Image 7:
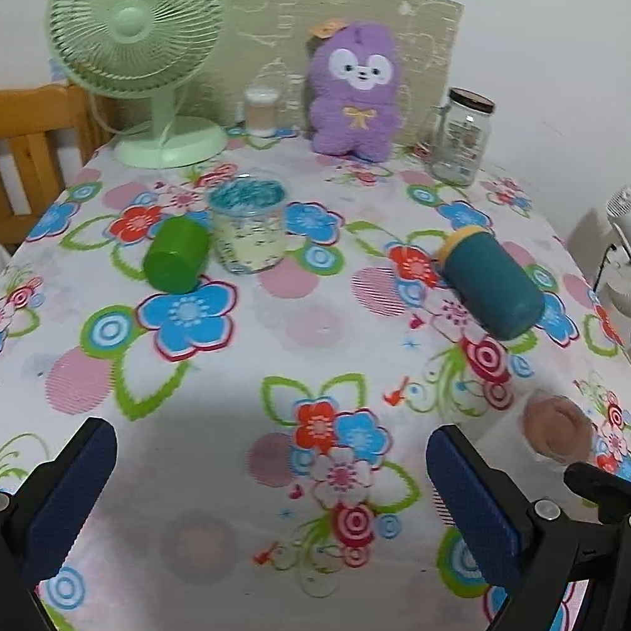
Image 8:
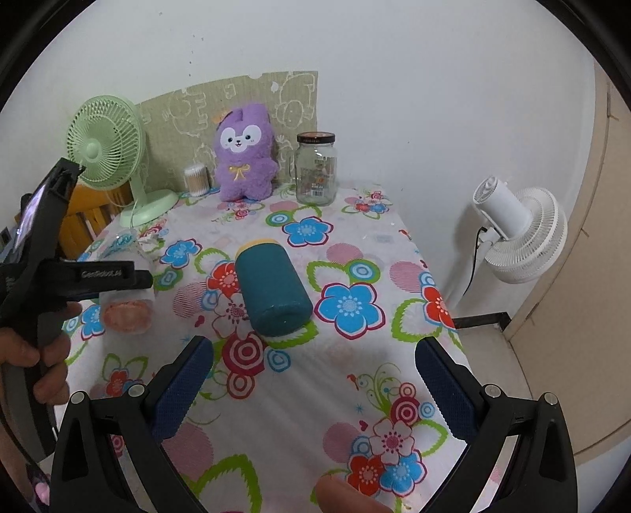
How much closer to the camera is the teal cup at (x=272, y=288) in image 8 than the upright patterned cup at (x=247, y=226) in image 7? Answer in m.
0.073 meters
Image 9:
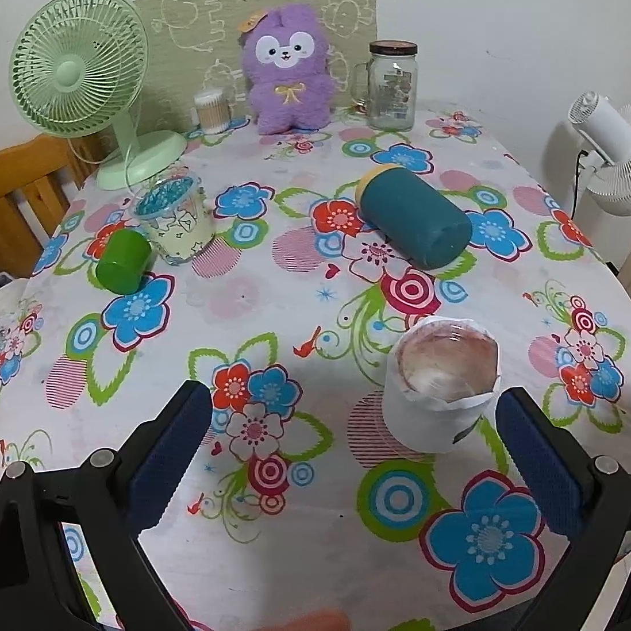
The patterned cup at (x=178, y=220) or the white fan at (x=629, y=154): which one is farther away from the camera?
the white fan
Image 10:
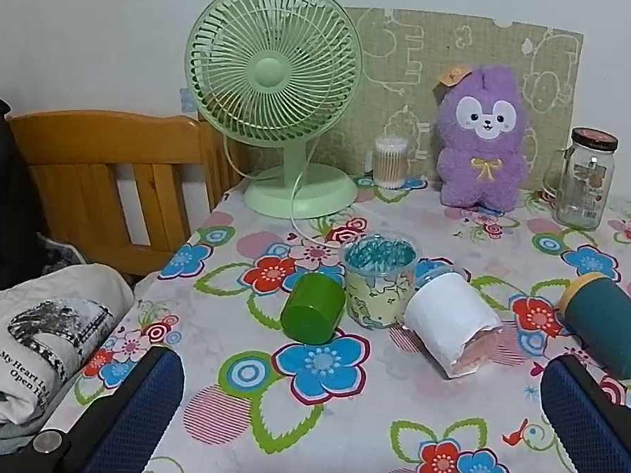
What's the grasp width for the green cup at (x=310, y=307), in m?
around 0.049 meters
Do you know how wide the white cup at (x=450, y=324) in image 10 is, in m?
around 0.062 meters
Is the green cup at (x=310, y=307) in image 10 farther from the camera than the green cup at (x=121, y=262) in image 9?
yes
